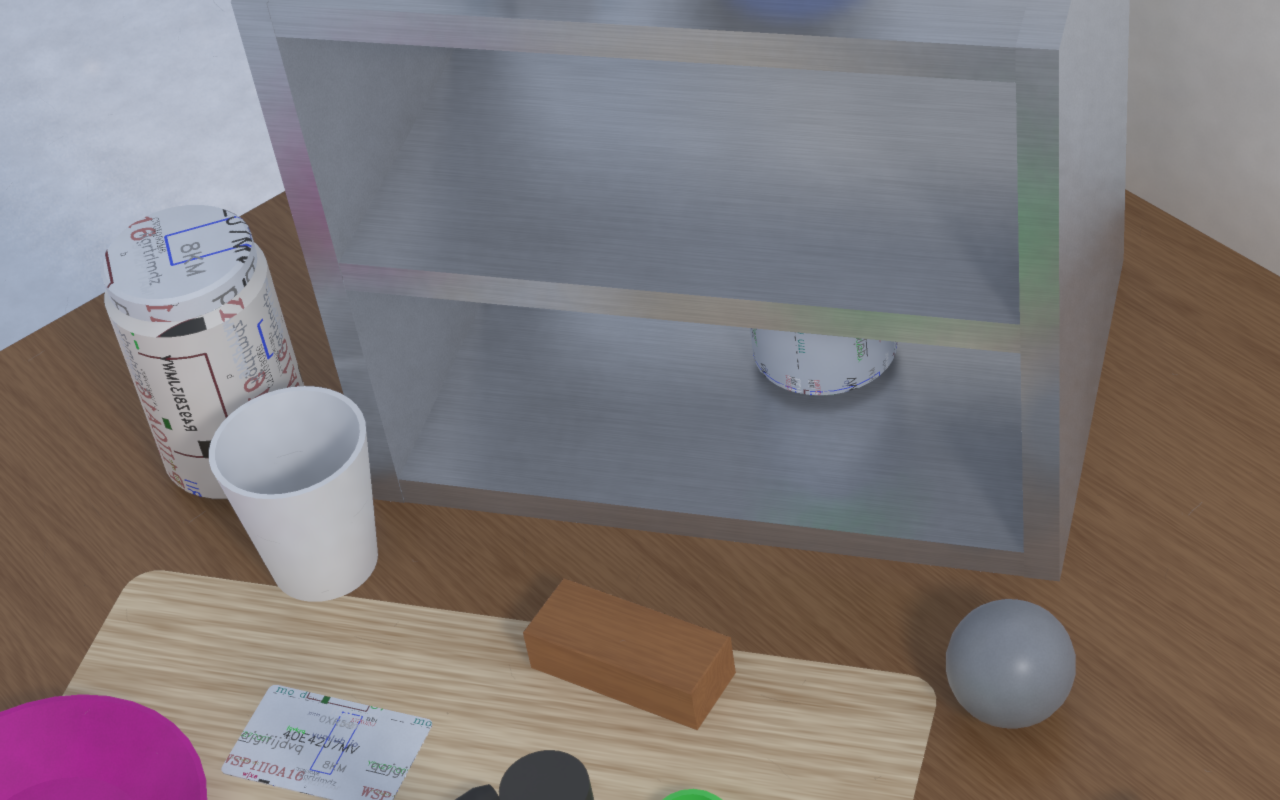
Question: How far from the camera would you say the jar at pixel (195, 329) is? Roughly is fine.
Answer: 114 cm.

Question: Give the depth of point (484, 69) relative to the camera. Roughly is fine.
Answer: 119 cm.

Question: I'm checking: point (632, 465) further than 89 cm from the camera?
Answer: Yes.

